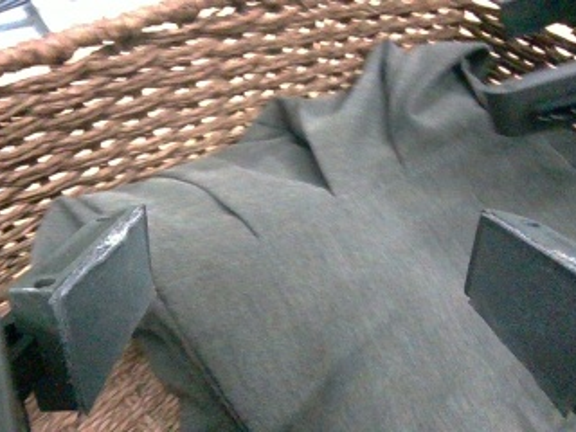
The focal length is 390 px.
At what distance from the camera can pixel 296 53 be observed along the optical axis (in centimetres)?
21.3

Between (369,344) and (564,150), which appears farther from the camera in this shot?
(564,150)

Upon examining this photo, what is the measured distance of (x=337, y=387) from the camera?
0.444 ft

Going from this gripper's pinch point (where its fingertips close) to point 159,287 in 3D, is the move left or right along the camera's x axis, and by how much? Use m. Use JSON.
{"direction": "left", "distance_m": 0.048}

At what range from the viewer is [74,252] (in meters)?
0.074

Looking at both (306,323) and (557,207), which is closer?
(306,323)

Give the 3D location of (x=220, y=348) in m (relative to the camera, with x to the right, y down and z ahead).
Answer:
(-0.021, 0.041, 0.122)

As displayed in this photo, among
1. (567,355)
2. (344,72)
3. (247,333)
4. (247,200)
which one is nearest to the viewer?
(567,355)

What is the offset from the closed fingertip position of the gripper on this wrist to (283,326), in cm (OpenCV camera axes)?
(-0.7, 3.1, 2.2)

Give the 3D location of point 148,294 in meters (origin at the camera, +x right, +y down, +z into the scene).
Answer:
(-0.035, 0.020, 0.097)

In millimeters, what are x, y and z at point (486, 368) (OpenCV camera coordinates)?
(78, 60, 155)

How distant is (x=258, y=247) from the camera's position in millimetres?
152

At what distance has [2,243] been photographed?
0.174 m

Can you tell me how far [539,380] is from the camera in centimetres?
7.9

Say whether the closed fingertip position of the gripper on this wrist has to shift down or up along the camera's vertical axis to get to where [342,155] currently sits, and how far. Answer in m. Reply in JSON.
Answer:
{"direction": "up", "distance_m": 0.038}

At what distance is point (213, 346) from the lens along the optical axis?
4.75 inches

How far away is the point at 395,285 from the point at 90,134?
145 mm

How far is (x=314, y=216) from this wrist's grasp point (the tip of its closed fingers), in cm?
5.8

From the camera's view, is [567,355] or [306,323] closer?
[567,355]

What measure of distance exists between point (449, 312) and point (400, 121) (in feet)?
0.317

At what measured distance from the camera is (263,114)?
0.224 meters

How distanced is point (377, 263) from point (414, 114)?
0.084m

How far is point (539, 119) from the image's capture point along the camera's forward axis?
157 millimetres

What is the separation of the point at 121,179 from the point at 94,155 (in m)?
0.021

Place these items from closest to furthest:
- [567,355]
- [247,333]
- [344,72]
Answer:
[567,355], [247,333], [344,72]

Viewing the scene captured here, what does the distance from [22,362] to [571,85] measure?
18.4 cm

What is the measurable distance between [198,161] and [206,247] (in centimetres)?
7.6
